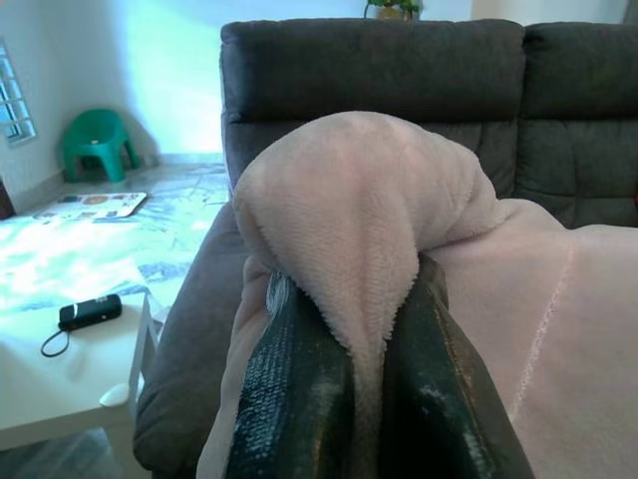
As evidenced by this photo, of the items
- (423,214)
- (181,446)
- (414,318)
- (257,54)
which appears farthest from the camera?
(257,54)

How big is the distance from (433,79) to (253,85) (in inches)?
15.66

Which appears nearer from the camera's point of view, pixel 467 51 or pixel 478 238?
pixel 478 238

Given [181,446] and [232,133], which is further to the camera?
[232,133]

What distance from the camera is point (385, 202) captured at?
0.068 meters

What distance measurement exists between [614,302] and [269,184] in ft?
0.291

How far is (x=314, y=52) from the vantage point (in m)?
0.873

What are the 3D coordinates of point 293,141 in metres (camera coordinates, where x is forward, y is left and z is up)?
(0.077, 0.005, 0.018)

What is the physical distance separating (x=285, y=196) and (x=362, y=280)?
0.018m

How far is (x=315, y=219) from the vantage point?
0.208ft

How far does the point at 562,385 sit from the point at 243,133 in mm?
912

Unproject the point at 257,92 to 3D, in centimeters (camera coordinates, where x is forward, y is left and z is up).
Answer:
(89.7, 14.1, 31.8)

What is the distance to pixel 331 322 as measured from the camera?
61mm

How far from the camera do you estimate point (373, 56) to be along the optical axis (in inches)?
34.71

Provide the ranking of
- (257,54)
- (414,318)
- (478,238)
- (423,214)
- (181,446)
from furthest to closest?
1. (257,54)
2. (181,446)
3. (478,238)
4. (423,214)
5. (414,318)

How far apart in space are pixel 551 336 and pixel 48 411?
36.22 inches

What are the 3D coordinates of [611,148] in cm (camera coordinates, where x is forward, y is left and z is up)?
(97.9, -70.4, 21.4)

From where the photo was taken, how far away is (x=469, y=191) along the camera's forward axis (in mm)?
106

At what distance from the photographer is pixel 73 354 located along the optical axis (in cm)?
86.5

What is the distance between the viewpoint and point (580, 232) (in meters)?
0.121

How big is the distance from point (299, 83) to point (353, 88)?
11.9 cm

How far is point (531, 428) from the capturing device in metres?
0.086
